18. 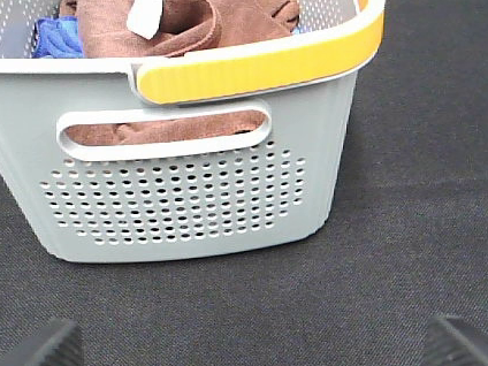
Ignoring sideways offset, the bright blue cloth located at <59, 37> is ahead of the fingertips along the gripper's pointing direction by 41cm.
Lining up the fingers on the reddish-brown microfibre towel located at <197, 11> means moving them 4cm left and 6cm up.
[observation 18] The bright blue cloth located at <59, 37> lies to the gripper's left.
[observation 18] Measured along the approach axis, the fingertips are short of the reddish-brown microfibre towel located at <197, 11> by 37cm.
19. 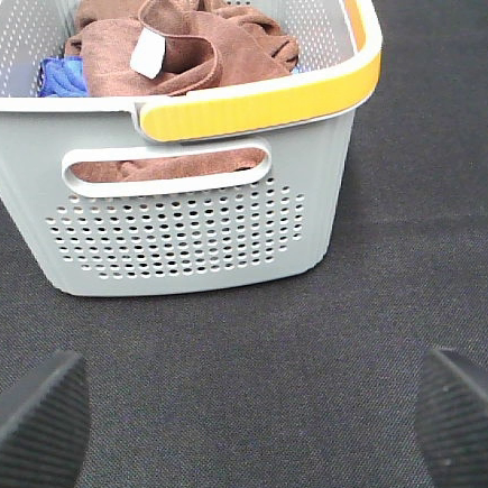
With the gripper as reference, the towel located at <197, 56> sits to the left.
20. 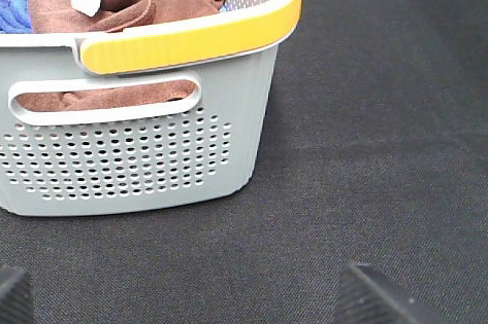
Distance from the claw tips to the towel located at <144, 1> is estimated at 36cm.
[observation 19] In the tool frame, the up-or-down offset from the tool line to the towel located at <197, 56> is 6cm up.
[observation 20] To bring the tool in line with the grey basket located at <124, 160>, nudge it left.
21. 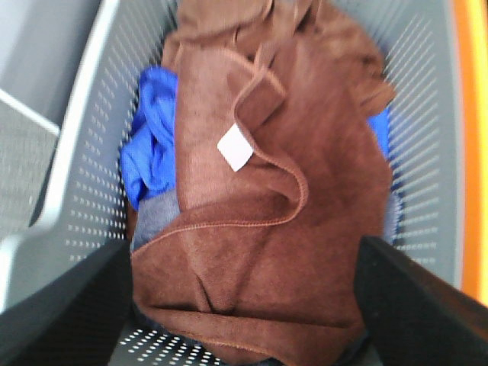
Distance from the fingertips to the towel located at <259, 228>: 17cm.
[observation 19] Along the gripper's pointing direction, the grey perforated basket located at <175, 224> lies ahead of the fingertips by 24cm.
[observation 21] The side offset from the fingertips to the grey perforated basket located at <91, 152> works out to 11cm left.
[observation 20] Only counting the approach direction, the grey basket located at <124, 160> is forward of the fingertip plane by 25cm.
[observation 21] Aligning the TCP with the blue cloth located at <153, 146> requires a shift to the left.
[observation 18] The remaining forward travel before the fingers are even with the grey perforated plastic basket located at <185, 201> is 25cm.
